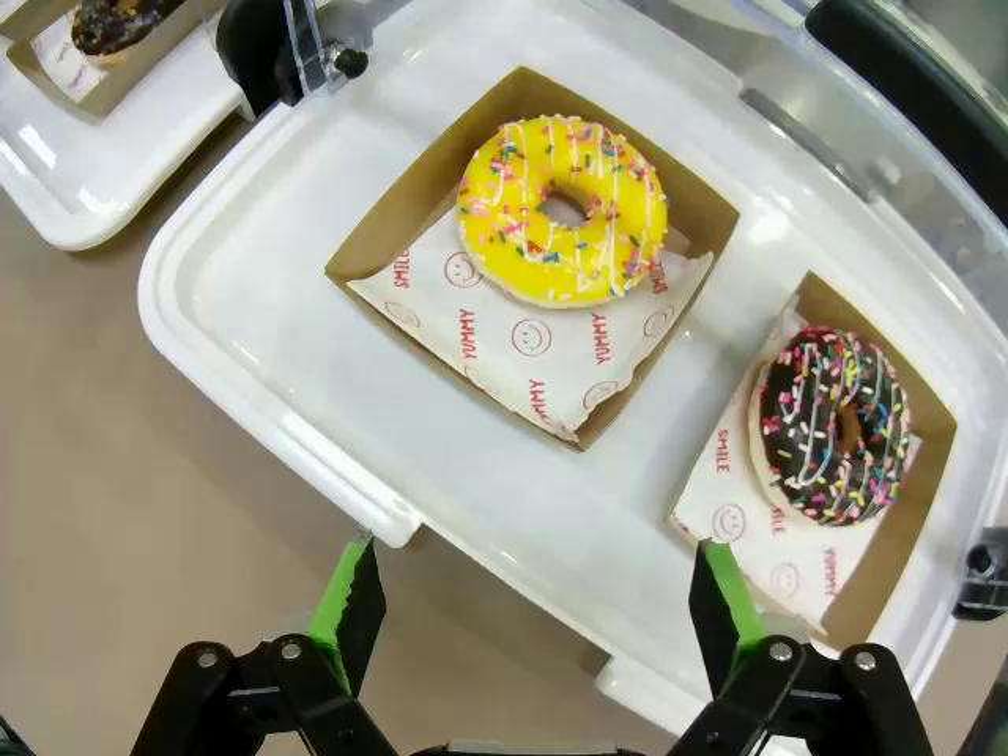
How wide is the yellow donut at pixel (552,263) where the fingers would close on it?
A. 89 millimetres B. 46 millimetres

A

